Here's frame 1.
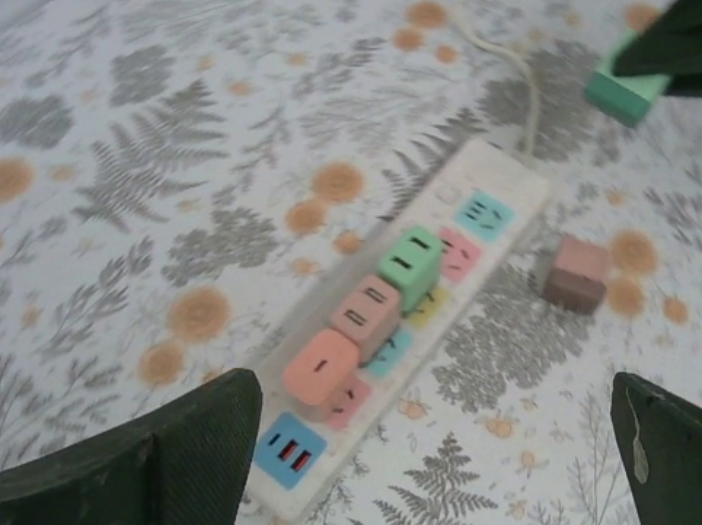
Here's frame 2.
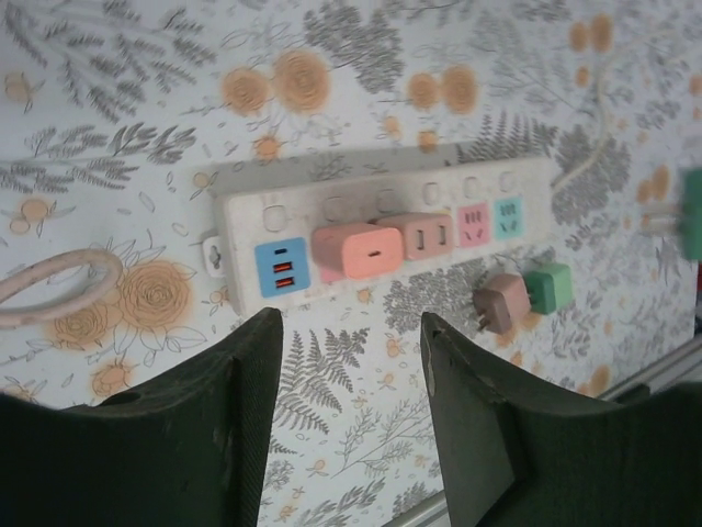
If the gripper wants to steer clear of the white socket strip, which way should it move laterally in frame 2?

left

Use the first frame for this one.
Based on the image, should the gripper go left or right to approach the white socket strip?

right

